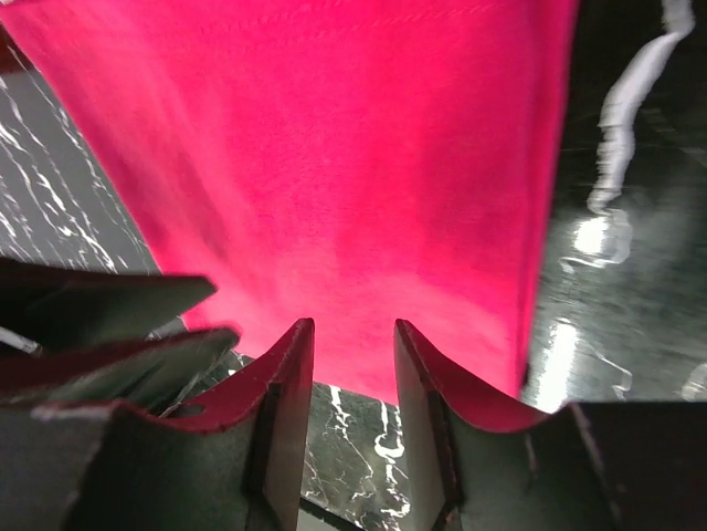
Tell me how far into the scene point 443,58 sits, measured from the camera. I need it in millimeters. 117 mm
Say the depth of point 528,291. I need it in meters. 0.154 m
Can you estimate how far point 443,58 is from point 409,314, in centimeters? 10.2 cm
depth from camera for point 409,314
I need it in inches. 7.3 in
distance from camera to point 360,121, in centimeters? 14.1 cm
